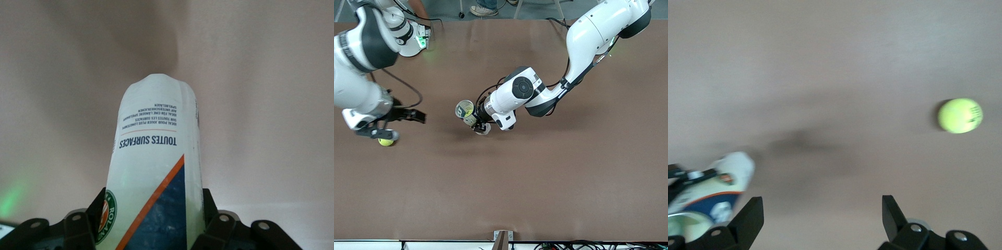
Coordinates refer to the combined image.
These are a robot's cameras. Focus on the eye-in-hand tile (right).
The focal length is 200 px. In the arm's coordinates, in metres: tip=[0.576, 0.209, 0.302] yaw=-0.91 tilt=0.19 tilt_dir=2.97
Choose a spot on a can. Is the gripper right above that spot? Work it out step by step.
Can: pixel (714, 192)
Going straight down, the gripper lands at: (849, 119)
Error right in the image ≈ -0.178 m
Error up in the image ≈ -0.062 m
Image right, in the arm's axes = (cos(yaw), sin(yaw)) = (cos(-0.91), sin(-0.91)) = (0.614, -0.790)
Image up, in the arm's axes = (-sin(yaw), cos(yaw)) = (0.790, 0.614)
Move = error right · image right + error up · image up = -0.178 · (0.614, -0.790) + (-0.062) · (0.790, 0.614) = (-0.158, 0.103) m
Target = tip + move = (0.576, 0.209) + (-0.158, 0.103) = (0.418, 0.312) m
Distance to move = √((-0.158)² + 0.103²) = 0.189 m
Lined up (within 0.02 m)? 0.189 ≥ 0.02, so no
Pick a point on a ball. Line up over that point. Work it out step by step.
Ball: pixel (960, 115)
Going straight down, the gripper lands at: (849, 119)
Error right in the image ≈ 0.212 m
Error up in the image ≈ 0.022 m
Image right, in the arm's axes = (cos(yaw), sin(yaw)) = (cos(-0.91), sin(-0.91)) = (0.614, -0.790)
Image up, in the arm's axes = (-sin(yaw), cos(yaw)) = (0.790, 0.614)
Move = error right · image right + error up · image up = 0.212 · (0.614, -0.790) + 0.022 · (0.790, 0.614) = (0.148, -0.154) m
Target = tip + move = (0.576, 0.209) + (0.148, -0.154) = (0.724, 0.055) m
Distance to move = √(0.148² + (-0.154)²) = 0.214 m
Lined up before moving (within 0.02 m)? 0.214 ≥ 0.02, so no
